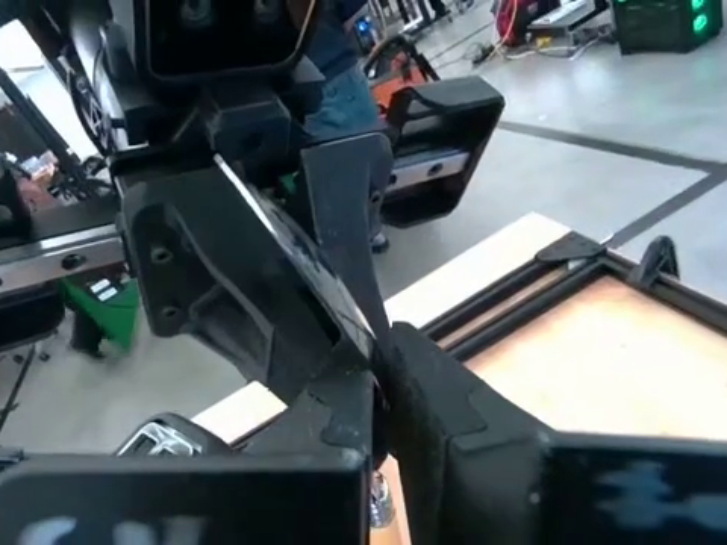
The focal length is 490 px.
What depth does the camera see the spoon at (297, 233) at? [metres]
0.13

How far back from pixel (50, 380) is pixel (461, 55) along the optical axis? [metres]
1.51

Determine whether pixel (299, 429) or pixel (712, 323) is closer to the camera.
pixel (299, 429)

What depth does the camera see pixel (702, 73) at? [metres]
2.74

